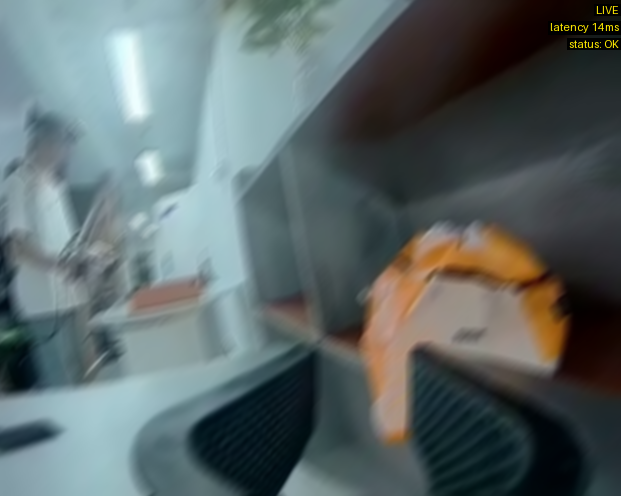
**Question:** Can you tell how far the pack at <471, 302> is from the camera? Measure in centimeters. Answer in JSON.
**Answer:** {"estimate_cm": 12.9}

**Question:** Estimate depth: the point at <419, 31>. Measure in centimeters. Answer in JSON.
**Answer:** {"estimate_cm": 14.5}

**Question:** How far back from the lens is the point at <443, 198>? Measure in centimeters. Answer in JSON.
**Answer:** {"estimate_cm": 29.5}

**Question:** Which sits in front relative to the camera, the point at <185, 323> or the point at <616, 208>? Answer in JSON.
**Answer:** {"estimate": "point at <616, 208>"}

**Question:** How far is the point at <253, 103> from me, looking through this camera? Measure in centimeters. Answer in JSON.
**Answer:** {"estimate_cm": 95.2}

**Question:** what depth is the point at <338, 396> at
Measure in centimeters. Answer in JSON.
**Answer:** {"estimate_cm": 62.1}

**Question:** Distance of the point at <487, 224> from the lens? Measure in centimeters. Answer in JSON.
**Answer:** {"estimate_cm": 25.2}

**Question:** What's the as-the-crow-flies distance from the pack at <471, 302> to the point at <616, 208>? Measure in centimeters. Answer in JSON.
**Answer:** {"estimate_cm": 14.3}

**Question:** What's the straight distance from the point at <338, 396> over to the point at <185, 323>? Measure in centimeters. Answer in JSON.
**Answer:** {"estimate_cm": 69.9}

